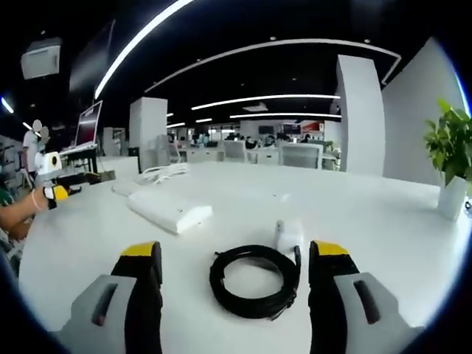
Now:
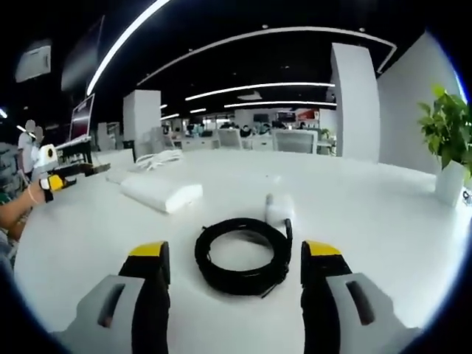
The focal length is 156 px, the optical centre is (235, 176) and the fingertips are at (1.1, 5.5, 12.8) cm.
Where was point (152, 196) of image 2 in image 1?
[161, 214]
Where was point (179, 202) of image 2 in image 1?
[189, 222]
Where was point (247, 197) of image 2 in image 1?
[256, 218]
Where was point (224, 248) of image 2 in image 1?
[237, 274]
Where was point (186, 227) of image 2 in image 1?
[196, 250]
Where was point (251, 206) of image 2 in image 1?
[261, 230]
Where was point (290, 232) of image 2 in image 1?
[299, 259]
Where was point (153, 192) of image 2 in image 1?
[162, 210]
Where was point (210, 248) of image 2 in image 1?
[224, 275]
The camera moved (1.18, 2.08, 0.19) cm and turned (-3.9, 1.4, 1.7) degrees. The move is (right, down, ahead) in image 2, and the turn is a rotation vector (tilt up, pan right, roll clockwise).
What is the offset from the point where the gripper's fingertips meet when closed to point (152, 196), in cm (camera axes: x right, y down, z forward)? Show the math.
In image 1: (161, 214)
Lens distortion: too large to triangulate
Estimated depth ≈ 24.6 cm
Right of the camera ≈ -14.6 cm
Down from the camera ≈ 3.6 cm
Offset = (right, down, depth) - fingertips = (-14.6, 3.6, 24.6) - (1.1, 5.5, 12.8) = (-15.7, -1.9, 11.8) cm
Between the fingers? no
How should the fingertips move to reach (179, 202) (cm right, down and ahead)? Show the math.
In image 1: (189, 222)
Lens distortion: too large to triangulate
Estimated depth ≈ 24.8 cm
Right of the camera ≈ -9.3 cm
Down from the camera ≈ 4.4 cm
Offset = (right, down, depth) - fingertips = (-9.3, 4.4, 24.8) - (1.1, 5.5, 12.8) = (-10.4, -1.1, 12.0) cm
Between the fingers? no
